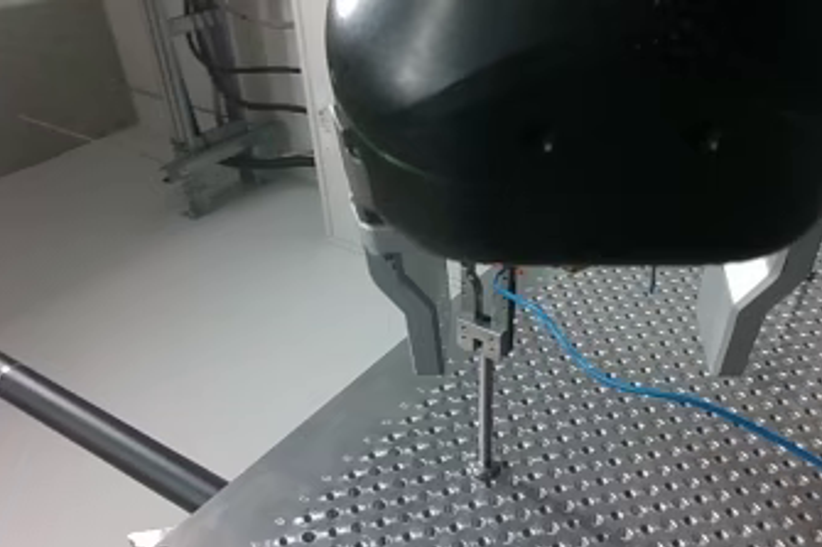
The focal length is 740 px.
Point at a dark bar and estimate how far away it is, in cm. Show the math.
Pixel: (104, 430)
Edges: (91, 450), (111, 414)
Size in pixels = √((111 - 91)² + (450 - 414)²) = 41 px
True size ≈ 2.9 cm
Depth = focal length × true size / size in pixels = 740 × 2.9 / 41 = 52.3 cm
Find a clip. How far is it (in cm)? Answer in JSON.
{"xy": [484, 337], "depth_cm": 41.9}
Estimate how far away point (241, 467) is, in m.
1.411
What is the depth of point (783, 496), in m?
0.483
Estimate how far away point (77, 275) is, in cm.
189.7
